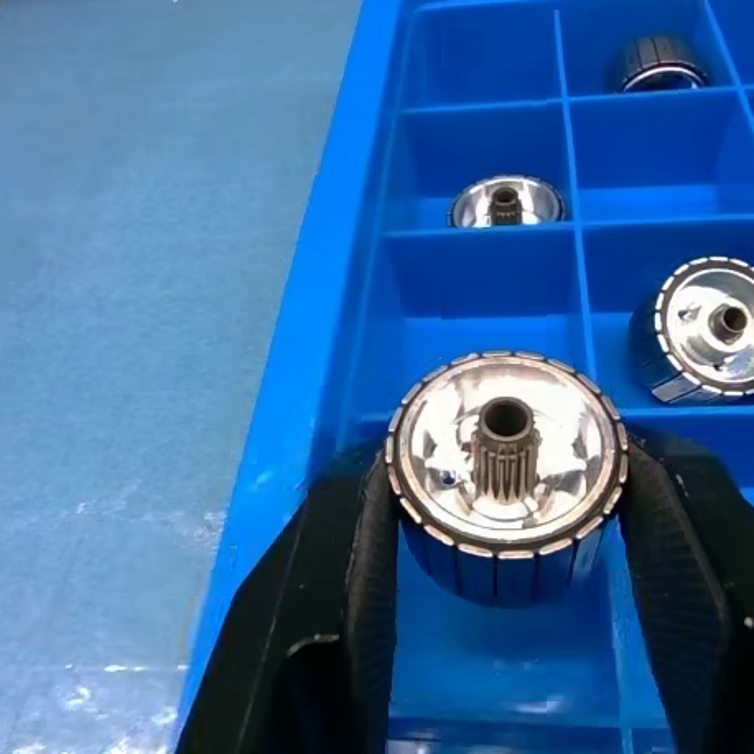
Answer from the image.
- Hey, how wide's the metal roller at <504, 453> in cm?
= 3.5
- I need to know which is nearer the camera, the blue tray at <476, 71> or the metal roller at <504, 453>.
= metal roller
